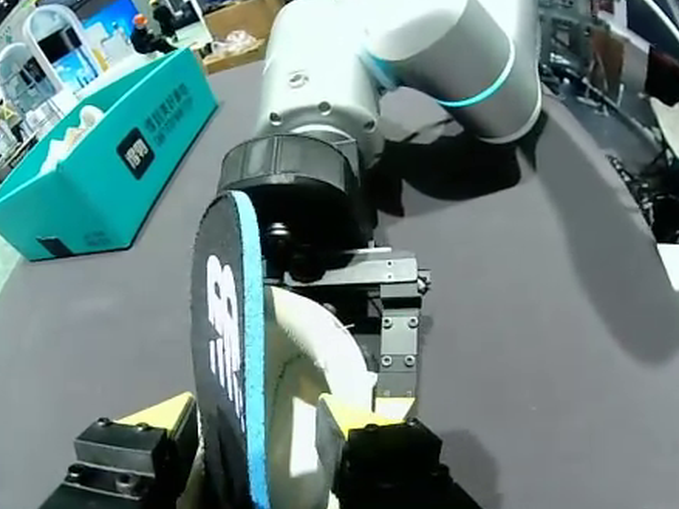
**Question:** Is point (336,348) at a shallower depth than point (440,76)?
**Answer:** Yes.

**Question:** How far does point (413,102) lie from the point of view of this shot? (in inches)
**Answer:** About 17.0 inches.

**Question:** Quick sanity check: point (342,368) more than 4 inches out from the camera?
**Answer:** Yes.

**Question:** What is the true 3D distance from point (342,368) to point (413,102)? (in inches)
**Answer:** About 16.4 inches.

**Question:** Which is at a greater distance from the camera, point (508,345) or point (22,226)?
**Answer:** Point (22,226).

